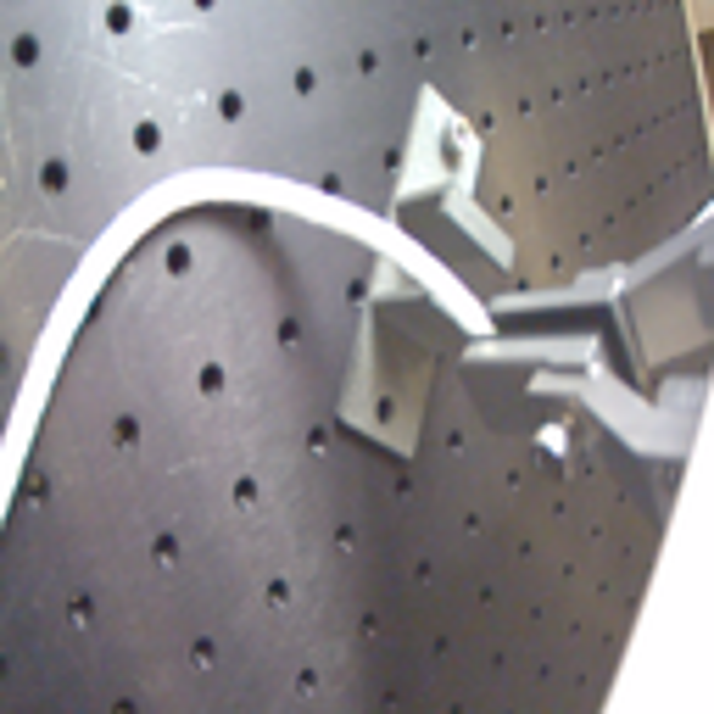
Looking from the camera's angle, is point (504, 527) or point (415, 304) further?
point (504, 527)

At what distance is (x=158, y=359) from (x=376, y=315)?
0.218 ft

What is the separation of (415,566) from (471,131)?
0.113 metres

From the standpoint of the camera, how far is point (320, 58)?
0.167m

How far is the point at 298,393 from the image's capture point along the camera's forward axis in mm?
164

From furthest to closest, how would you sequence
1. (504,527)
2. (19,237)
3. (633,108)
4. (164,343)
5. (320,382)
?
(633,108)
(504,527)
(320,382)
(164,343)
(19,237)

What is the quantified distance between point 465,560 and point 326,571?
60mm

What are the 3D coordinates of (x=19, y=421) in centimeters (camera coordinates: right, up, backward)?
(-7.6, -1.0, -11.5)

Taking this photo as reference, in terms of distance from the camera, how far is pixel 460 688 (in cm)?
20.6

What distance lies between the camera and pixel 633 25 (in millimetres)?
285

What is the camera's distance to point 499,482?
0.708ft

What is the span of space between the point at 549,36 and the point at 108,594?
9.22 inches

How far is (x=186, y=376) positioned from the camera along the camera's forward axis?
0.145m

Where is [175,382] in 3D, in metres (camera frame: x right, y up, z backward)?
(-0.047, -0.004, -0.143)

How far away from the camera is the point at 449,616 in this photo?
202 millimetres

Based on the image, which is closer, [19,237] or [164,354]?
[19,237]

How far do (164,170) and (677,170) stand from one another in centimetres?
30.5

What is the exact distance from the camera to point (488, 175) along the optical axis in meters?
0.210

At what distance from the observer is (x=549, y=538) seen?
237 millimetres

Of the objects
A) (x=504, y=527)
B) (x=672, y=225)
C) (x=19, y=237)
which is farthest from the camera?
(x=672, y=225)

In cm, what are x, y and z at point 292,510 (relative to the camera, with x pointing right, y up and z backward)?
(-2.0, -3.2, -16.4)

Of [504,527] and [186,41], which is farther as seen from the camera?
[504,527]

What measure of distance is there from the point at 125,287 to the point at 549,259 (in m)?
0.168
